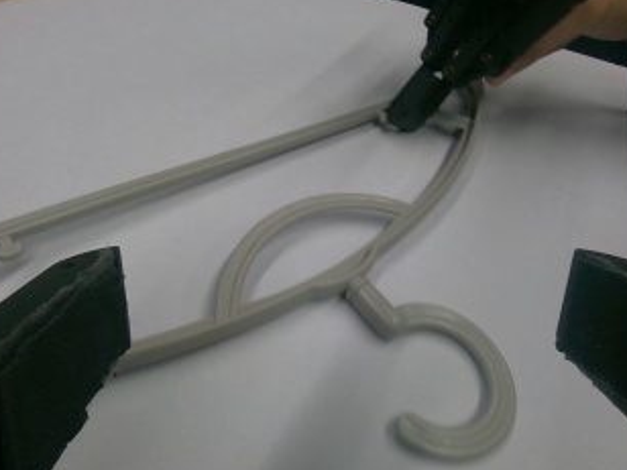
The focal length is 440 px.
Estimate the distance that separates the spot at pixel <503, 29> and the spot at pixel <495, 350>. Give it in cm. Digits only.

17.9

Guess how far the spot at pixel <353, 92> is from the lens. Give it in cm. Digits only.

33.6

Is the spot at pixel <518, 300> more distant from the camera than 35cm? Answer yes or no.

no

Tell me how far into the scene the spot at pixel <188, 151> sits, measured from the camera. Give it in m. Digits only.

0.263

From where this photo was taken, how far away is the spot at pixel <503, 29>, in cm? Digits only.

25.3

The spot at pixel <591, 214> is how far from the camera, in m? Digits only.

0.279

